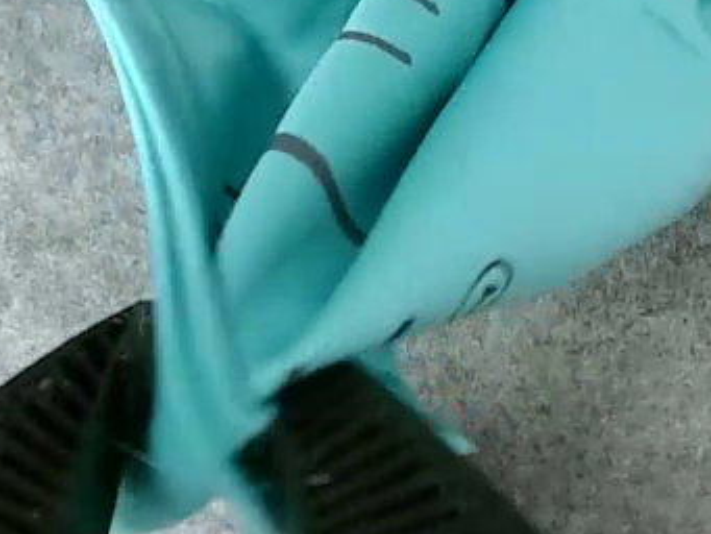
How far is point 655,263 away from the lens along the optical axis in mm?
267

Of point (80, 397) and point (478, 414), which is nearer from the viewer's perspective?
point (80, 397)

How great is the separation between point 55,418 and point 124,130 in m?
0.16

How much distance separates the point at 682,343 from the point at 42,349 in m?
0.17

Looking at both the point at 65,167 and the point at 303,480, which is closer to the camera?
the point at 303,480

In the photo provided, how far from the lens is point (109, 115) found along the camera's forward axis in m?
0.25

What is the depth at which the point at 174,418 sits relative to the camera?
0.12 meters

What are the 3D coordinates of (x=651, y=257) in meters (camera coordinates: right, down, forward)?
(0.077, -0.003, 0.267)

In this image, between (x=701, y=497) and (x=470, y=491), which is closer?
(x=470, y=491)

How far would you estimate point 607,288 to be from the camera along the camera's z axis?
0.27m

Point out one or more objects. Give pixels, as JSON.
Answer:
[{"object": "teal shirt", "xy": [443, 124]}]

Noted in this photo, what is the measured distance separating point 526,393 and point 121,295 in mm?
114

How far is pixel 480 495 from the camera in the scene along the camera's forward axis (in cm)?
9.9

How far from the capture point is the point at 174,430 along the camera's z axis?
0.391 feet

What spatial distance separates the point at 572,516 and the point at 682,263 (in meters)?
0.07

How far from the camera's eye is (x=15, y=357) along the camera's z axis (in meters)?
0.27

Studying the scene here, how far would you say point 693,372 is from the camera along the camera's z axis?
10.78 inches

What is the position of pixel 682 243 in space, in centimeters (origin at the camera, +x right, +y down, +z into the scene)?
(8.4, -0.7, 26.6)
